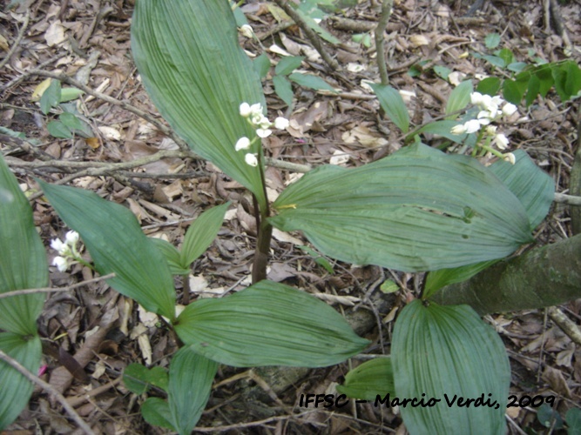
proximity winner the large green leaf seen at [406, 212] vs the bare stick seen at [115, 103]: The large green leaf
proximity winner the spot at pixel [350, 118] vs the spot at pixel [483, 364]: The spot at pixel [483, 364]
proximity winner the green stem seen at [262, 230] vs the spot at pixel [300, 143]: The green stem seen at [262, 230]
depth to the white flower cluster seen at [486, 119]: 410 mm
